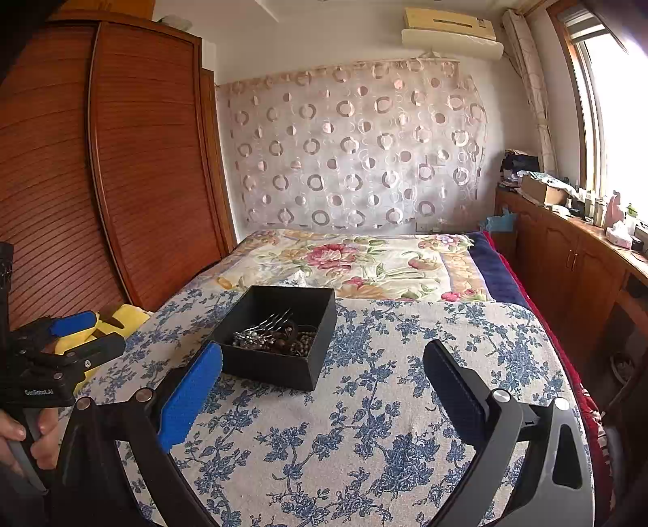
(1) Could you work out the distance between the black open box seen at x=280, y=337 and the blue-flowered cloth seen at x=365, y=405?
Solution: I get 13.0cm.
(2) Under 50cm from the camera, the black open box seen at x=280, y=337? Return a boolean.
Solution: True
(3) Can you tell how far the spot at pixel x=379, y=228 is from the camera?
Solution: About 214.6cm.
(4) Which of the wooden wardrobe seen at x=122, y=162 and the blue-flowered cloth seen at x=365, y=405 is at the front, depth-wise?
Solution: The blue-flowered cloth.
(5) State how much farther from the camera the spot at pixel x=248, y=103 is than the spot at pixel x=533, y=306.
Solution: Around 112.9cm, I think.
(6) Work out how far the spot at pixel x=121, y=175 is from the camera's viewpoint.
Solution: Its depth is about 68.8cm.
